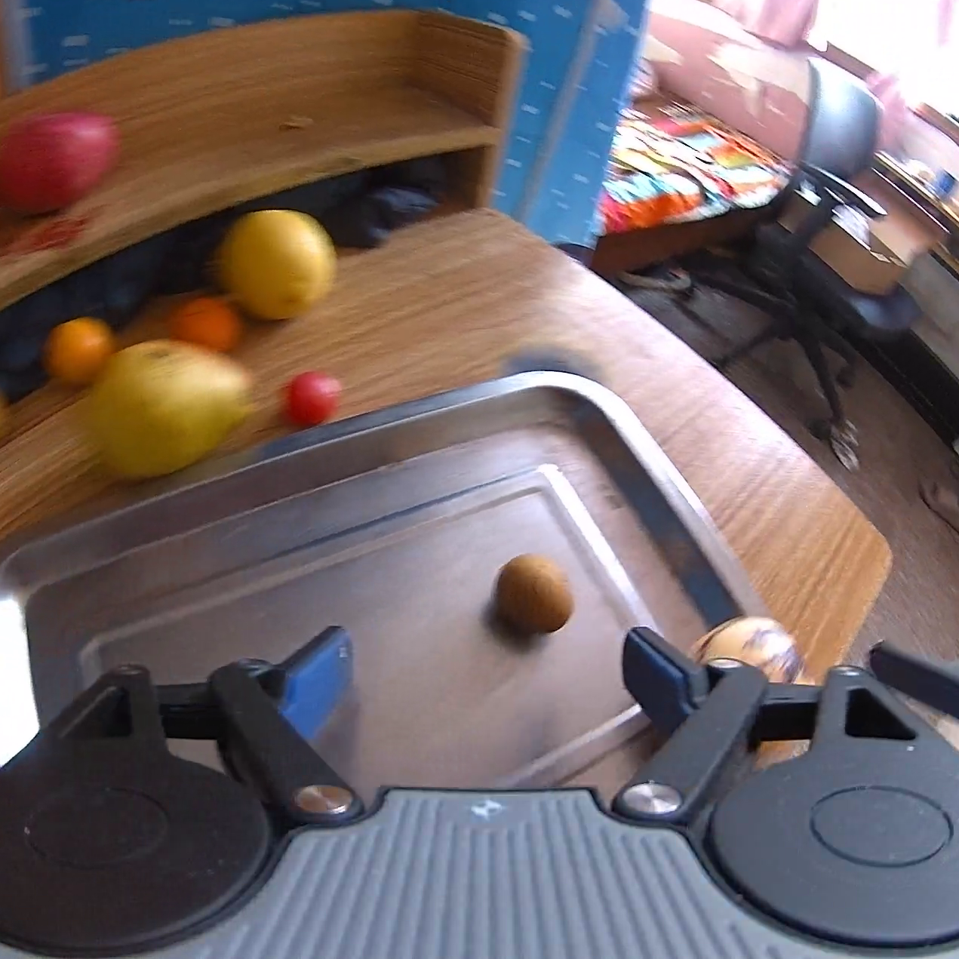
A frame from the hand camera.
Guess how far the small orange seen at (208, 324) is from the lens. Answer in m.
around 0.235m
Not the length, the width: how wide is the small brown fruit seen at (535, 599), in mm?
around 28mm
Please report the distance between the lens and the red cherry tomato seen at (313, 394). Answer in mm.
around 229mm
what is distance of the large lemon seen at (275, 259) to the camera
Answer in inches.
around 9.4in
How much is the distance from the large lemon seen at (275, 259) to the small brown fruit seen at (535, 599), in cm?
around 19.7cm
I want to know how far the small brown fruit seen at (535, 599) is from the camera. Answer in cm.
around 19.5cm
